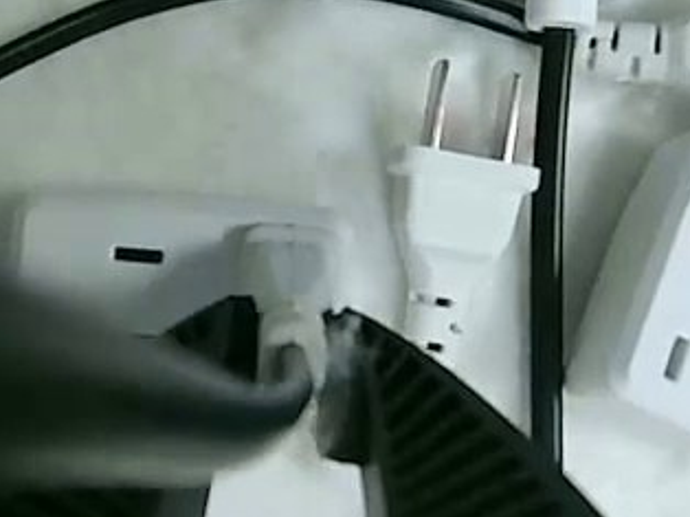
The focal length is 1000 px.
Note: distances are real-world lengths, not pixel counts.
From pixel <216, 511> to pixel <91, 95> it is 6.4 centimetres.
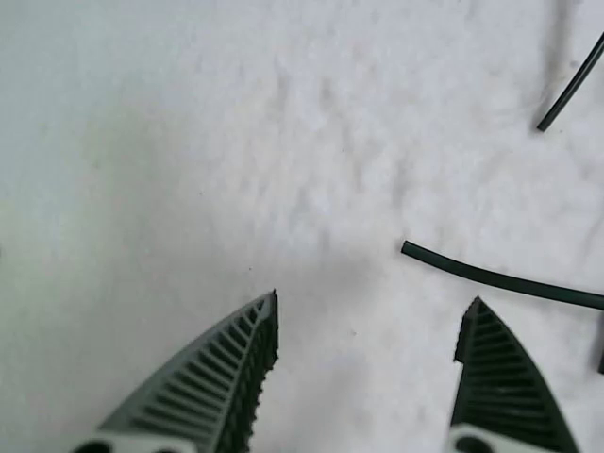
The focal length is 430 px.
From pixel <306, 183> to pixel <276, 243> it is 2.5 centimetres.
